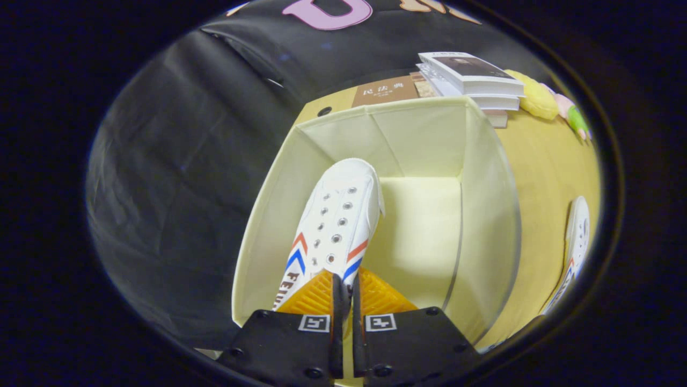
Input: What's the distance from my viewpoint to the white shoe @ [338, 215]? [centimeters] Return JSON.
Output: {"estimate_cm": 14.4}
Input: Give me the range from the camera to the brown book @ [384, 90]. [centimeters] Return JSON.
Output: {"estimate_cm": 37.0}
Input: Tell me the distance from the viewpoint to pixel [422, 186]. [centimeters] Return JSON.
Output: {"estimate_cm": 24.2}
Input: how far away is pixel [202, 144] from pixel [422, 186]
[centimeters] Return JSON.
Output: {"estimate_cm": 74.3}
